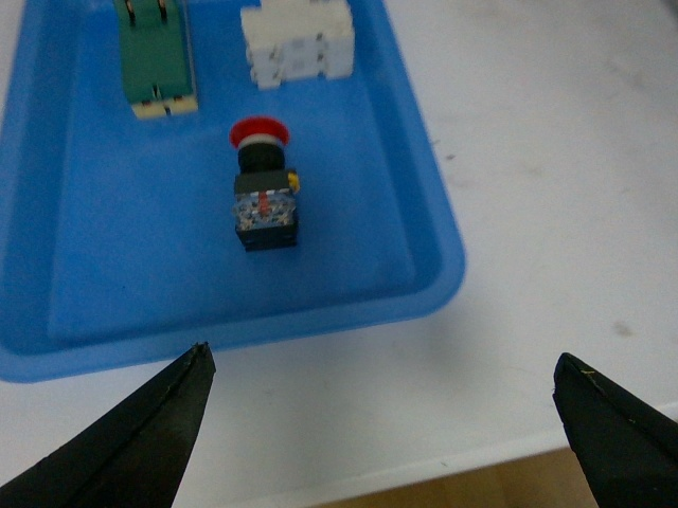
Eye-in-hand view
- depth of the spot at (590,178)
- 316 millimeters
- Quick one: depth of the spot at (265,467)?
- 229 millimeters
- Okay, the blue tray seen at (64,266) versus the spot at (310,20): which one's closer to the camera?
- The blue tray seen at (64,266)
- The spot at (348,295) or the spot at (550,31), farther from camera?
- The spot at (550,31)
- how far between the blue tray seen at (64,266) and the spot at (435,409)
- 251 millimeters
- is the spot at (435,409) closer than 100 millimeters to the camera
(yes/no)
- No
